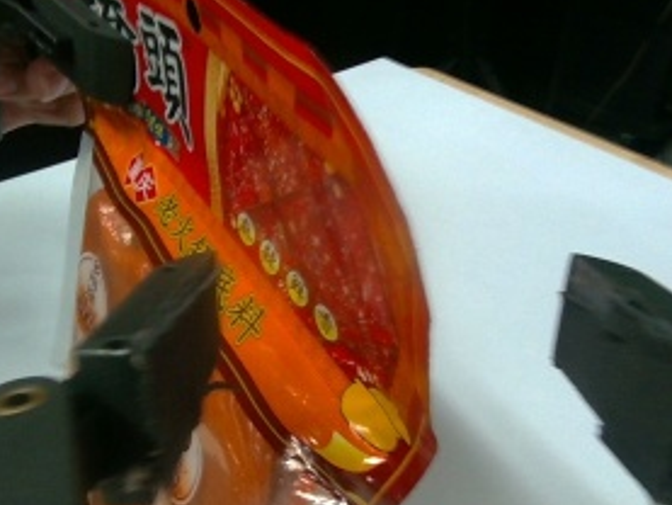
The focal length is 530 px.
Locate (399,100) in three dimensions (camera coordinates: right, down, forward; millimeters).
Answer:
(68, -163, 571)

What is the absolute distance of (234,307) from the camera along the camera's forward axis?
0.491ft

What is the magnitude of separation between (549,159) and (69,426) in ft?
1.517

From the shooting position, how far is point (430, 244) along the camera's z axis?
1.246ft

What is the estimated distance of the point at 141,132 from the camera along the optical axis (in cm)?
17.0

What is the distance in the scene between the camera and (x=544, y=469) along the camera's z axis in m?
0.244

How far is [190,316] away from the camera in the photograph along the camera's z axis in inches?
3.11

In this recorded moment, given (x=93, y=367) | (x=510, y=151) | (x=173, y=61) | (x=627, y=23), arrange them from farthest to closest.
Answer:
(x=627, y=23) > (x=510, y=151) > (x=173, y=61) > (x=93, y=367)

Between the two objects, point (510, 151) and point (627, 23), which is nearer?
point (510, 151)

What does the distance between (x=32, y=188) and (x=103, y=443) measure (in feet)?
1.637

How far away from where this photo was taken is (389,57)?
155.2cm

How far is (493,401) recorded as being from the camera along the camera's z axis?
0.903 ft

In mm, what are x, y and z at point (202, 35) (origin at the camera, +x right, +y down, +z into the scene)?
(-33, -54, 132)

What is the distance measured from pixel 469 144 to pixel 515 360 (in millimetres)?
250

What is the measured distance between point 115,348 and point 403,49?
1.637m

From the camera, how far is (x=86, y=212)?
19.4cm

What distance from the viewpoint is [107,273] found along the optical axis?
0.189 m

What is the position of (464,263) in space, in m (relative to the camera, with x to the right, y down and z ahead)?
(0.088, 0.008, 0.361)

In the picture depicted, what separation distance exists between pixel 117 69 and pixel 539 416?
0.800ft

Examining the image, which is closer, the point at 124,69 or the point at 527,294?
the point at 124,69

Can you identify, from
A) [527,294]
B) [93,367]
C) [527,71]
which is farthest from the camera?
[527,71]

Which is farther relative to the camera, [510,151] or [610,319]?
[510,151]

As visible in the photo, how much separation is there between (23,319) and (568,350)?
0.365 meters
